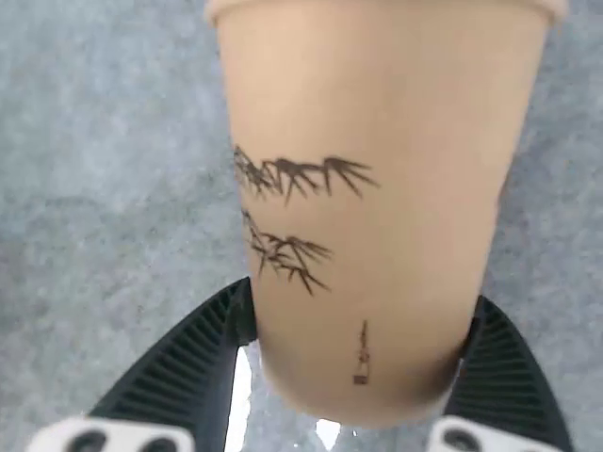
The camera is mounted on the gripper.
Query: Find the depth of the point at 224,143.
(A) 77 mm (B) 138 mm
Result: B
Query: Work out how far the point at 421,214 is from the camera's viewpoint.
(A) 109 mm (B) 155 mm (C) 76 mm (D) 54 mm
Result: C
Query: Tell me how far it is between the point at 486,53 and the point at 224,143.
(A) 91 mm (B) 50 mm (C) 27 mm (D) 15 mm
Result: A
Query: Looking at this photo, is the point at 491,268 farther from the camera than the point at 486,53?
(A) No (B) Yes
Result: B
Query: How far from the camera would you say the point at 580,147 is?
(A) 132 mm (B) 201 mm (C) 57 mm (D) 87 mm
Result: A
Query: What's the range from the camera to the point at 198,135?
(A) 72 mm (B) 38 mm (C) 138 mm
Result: C
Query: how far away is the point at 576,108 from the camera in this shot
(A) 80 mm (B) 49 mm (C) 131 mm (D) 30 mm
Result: C
